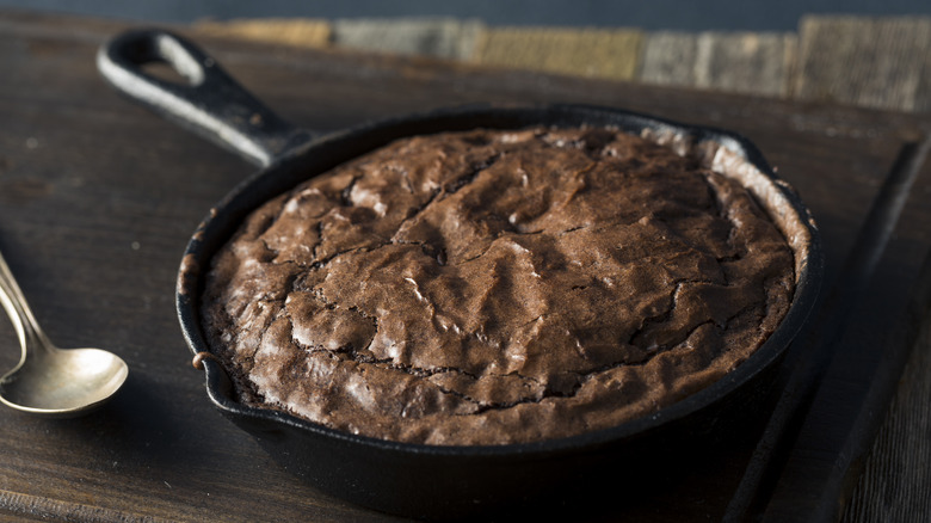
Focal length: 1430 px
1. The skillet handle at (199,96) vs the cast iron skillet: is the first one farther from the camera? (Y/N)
Y
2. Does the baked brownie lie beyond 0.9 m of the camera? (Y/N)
N
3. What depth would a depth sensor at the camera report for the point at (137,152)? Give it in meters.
~0.656 m
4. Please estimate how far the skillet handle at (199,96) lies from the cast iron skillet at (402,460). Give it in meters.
~0.233 m
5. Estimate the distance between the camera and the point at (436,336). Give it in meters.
~0.452 m
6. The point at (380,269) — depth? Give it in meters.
~0.477 m
